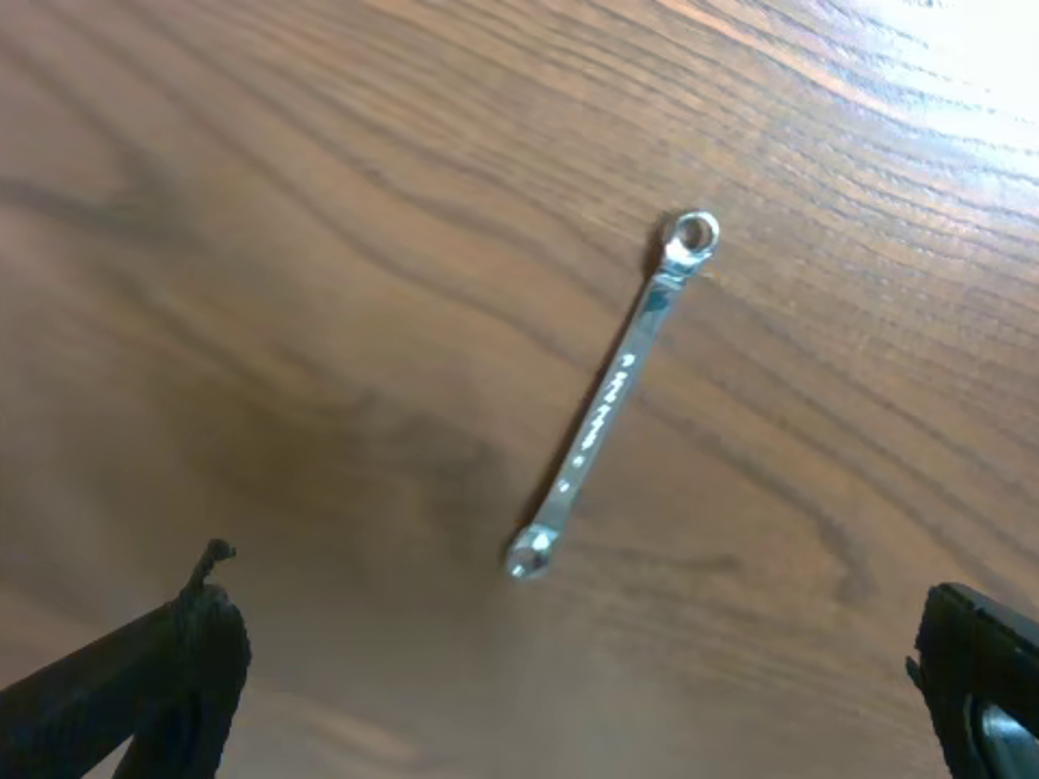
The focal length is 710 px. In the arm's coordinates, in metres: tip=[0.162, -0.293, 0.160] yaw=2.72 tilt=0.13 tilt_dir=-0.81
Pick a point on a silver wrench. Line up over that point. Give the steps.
Silver wrench: pixel (691, 234)
Spot straight below the gripper: (634, 311)
Offset right in the image ≈ 0.018 m
Offset up in the image ≈ 0.028 m
Image right, in the arm's axes = (cos(yaw), sin(yaw)) = (cos(2.72), sin(2.72)) = (-0.912, 0.409)
Image up, in the arm's axes = (-sin(yaw), cos(yaw)) = (-0.409, -0.912)
Move = offset right × image right + offset up × image up = 0.018 × (-0.912, 0.409) + 0.028 × (-0.409, -0.912) = (-0.028, -0.018) m
New position = tip + move = (0.162, -0.293) + (-0.028, -0.018) = (0.134, -0.311) m
Distance to move = √((-0.028)² + (-0.018)²) = 0.033 m
Already lined up (within 0.02 m)? 0.033 ≥ 0.02, so no
